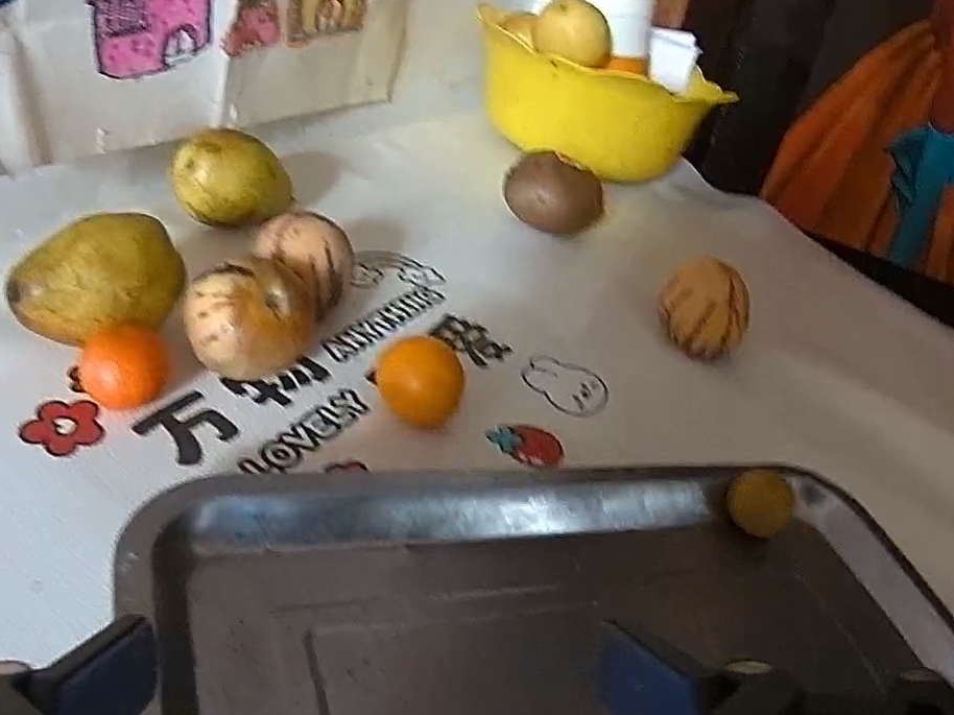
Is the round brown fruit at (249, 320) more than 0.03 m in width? Yep.
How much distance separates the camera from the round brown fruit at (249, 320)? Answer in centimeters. 28.0 cm.
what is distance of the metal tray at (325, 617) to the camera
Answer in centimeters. 22.4 cm.
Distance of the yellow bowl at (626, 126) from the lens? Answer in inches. 20.2 in.
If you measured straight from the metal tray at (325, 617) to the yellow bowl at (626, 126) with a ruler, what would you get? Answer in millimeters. 449 mm.
